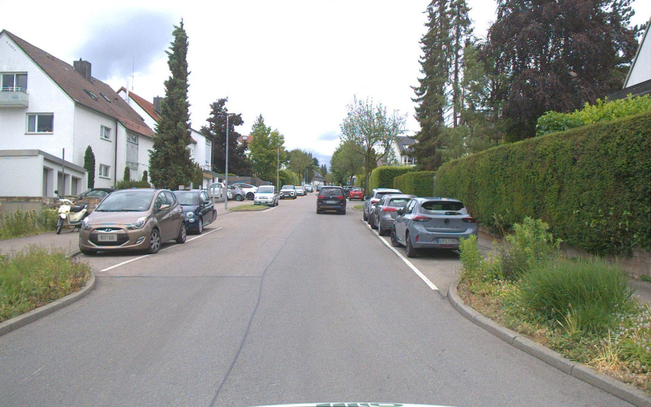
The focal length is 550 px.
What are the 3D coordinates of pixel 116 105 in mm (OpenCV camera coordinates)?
(-17961, -7537, 45922)

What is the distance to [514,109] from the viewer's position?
110 ft

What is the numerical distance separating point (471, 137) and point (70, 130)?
88.0 feet

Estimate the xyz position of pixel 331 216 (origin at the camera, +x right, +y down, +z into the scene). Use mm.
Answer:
(32, 843, 29431)

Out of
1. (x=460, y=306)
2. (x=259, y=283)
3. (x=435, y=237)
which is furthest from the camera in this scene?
(x=435, y=237)

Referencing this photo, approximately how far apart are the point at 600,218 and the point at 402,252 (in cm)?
509

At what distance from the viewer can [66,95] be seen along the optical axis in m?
36.4

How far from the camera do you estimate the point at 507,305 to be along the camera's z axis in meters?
7.27

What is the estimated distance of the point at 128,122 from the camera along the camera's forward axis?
4383 centimetres

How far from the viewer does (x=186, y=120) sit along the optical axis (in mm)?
40622

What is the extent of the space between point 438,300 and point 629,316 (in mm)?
2695

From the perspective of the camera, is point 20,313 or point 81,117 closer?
point 20,313

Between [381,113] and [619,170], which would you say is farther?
[381,113]

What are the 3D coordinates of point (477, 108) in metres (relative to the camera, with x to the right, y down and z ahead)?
(11.27, -6.76, 42.10)

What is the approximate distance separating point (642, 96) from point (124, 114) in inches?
1590

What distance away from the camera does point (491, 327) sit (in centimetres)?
656

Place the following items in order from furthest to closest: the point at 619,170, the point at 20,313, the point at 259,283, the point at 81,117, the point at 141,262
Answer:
the point at 81,117 > the point at 141,262 > the point at 619,170 > the point at 259,283 > the point at 20,313

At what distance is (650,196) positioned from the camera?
30.4ft

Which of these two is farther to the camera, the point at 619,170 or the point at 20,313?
the point at 619,170

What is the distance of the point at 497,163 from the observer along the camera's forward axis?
16527 millimetres

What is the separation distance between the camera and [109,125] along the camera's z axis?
41.3 m

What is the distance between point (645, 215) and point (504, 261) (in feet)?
9.02

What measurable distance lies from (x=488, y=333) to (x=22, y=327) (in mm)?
5396
